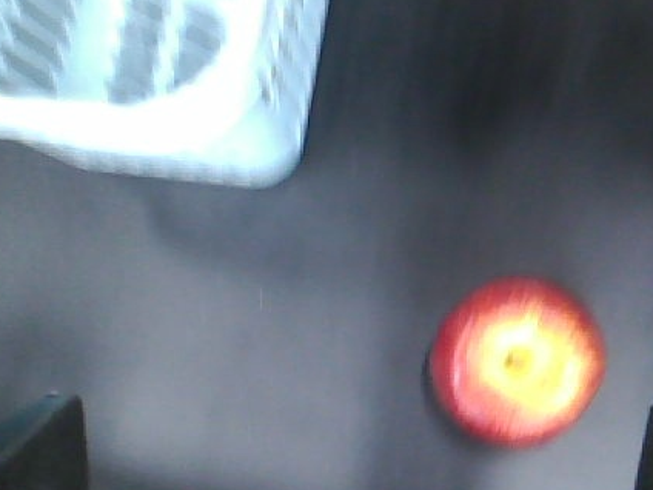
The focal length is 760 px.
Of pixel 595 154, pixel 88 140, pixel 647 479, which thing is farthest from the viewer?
pixel 595 154

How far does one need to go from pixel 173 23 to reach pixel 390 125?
0.153m

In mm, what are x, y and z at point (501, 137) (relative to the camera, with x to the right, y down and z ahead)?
(97, -58, 417)

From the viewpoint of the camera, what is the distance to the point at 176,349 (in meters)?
0.437

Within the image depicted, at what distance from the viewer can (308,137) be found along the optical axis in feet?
1.455

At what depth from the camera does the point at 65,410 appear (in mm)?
111

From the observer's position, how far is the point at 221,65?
0.972 ft

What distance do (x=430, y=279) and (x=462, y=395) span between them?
9.2 cm

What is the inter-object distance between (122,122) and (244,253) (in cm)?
15.0

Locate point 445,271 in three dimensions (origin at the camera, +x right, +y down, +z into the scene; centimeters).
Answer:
(6.5, 1.6, 40.9)

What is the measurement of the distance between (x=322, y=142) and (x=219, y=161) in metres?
0.077

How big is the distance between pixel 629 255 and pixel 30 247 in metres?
0.345

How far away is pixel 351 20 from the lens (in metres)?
0.452

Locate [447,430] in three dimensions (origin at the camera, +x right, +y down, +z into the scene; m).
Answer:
(0.064, 0.098, 0.391)

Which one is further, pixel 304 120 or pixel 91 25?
pixel 91 25

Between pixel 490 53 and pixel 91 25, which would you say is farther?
pixel 91 25

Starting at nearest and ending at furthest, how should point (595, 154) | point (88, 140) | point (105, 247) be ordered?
point (88, 140)
point (595, 154)
point (105, 247)

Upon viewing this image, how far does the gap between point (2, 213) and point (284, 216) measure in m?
0.179

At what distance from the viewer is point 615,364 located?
0.379 m

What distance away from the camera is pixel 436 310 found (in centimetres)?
40.6

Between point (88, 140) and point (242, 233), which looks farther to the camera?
point (242, 233)

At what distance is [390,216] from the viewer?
0.423m

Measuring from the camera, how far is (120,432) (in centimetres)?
43.4
